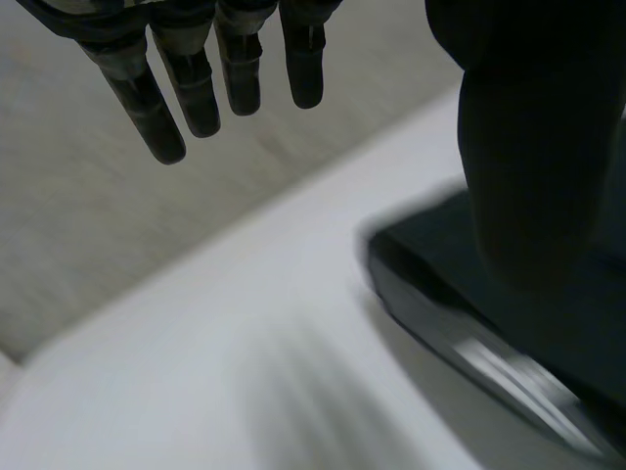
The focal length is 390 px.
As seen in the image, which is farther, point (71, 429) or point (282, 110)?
point (282, 110)

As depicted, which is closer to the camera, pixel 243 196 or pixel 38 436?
pixel 38 436

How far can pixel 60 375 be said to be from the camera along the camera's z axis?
56.5 centimetres

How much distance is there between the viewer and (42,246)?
639 mm

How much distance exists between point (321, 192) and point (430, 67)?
412 mm

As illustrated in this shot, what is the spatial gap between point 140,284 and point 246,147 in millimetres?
328

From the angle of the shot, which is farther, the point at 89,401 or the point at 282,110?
the point at 282,110

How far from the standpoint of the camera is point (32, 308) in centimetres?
66.0

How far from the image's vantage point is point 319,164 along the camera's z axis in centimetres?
80.9

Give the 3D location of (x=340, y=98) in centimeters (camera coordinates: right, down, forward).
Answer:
(5.5, -28.7, 78.6)

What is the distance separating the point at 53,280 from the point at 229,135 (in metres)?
0.400

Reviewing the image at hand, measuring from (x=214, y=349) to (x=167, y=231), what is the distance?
1.113 feet

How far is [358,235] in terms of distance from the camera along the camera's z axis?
53.3 centimetres

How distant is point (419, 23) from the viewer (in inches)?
31.91

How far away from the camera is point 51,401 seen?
0.513m

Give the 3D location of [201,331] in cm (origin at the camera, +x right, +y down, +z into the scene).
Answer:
(-14.6, 12.1, 49.9)

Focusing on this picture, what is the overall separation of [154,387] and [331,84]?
0.622 meters

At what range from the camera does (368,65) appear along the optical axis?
79.1 centimetres

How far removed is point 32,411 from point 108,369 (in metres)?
0.116

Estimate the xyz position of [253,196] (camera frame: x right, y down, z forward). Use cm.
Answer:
(-12.0, -8.4, 76.9)

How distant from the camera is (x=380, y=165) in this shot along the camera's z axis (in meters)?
0.702
